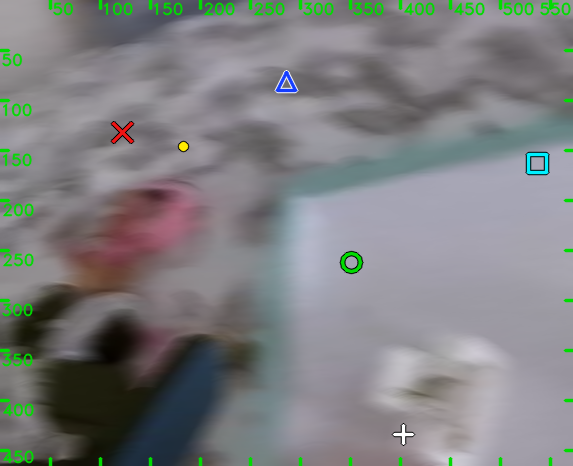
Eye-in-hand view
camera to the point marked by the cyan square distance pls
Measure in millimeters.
225

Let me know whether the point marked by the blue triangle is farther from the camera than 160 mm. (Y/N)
Y

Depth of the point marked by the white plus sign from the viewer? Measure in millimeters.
204

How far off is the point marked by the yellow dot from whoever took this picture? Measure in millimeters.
387

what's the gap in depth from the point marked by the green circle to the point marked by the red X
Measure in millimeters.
189

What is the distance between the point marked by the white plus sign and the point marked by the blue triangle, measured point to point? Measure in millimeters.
261

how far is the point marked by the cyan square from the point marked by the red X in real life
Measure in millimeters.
359

